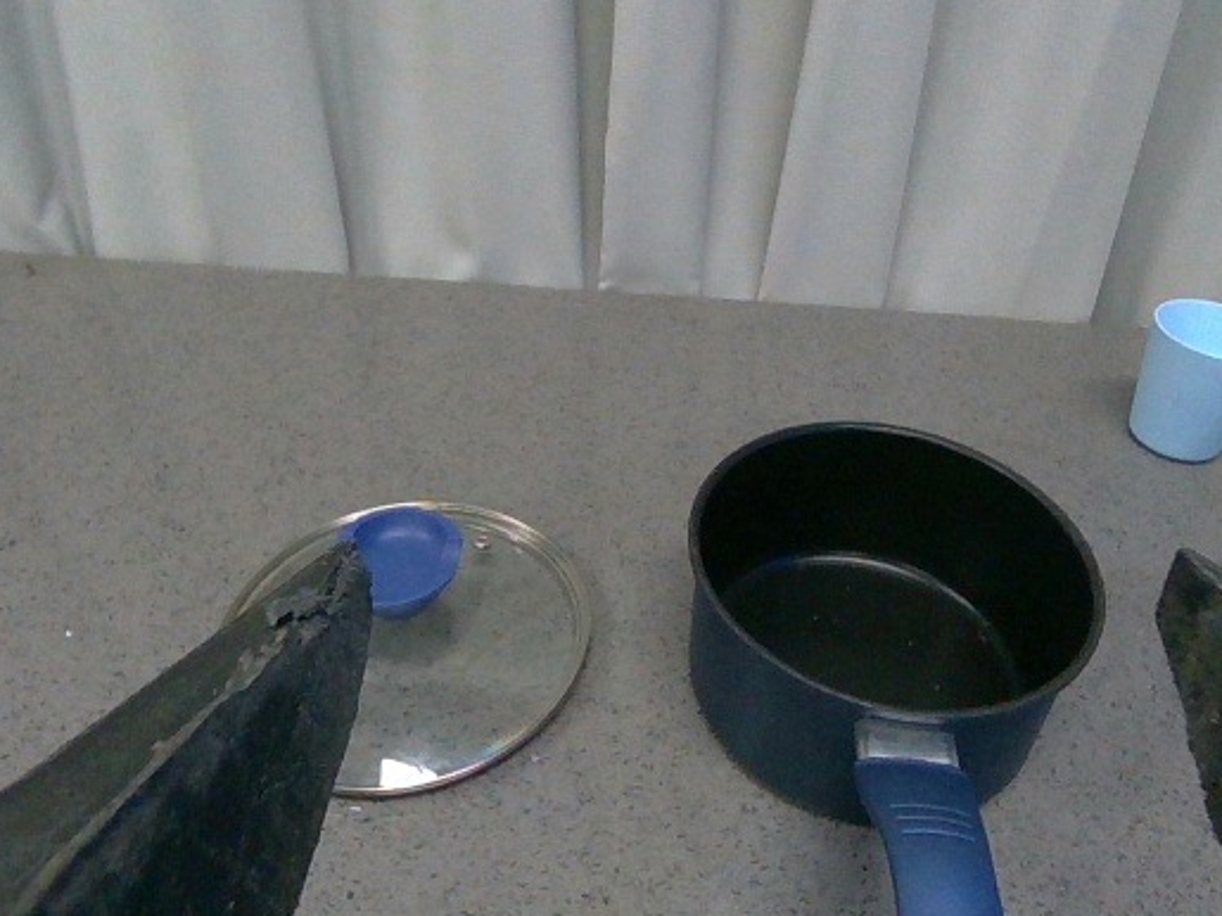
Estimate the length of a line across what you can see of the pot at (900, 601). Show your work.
True size ≈ 13.5 cm
Edge pixels: (692, 630), (1039, 730)
Apparent size = √((1039 - 692)² + (730 - 630)²) = 361 px
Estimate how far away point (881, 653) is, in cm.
44.0
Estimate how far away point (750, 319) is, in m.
0.71
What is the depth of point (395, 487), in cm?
52.7
